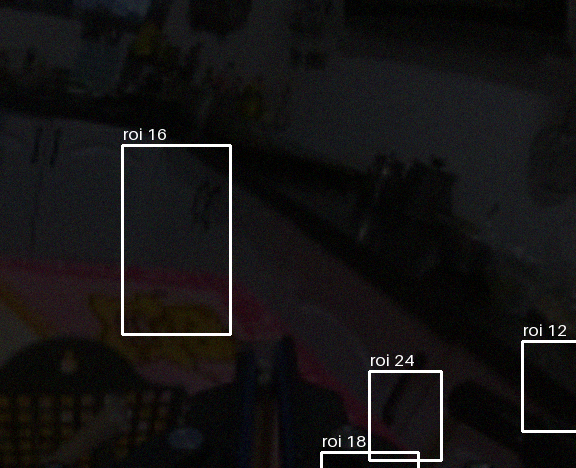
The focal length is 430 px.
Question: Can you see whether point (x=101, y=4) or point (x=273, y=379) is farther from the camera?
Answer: Point (x=101, y=4).

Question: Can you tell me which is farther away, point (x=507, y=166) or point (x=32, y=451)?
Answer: Point (x=507, y=166).

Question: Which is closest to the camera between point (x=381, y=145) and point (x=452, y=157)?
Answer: Point (x=452, y=157).

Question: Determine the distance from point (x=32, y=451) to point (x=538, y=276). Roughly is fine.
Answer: Around 64 cm.

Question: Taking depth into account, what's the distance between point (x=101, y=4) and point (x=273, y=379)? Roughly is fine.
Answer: Around 204 cm.

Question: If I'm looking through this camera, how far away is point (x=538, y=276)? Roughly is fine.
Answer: Around 55 cm.

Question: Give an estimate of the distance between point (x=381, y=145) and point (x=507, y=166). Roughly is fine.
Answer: Around 47 cm.

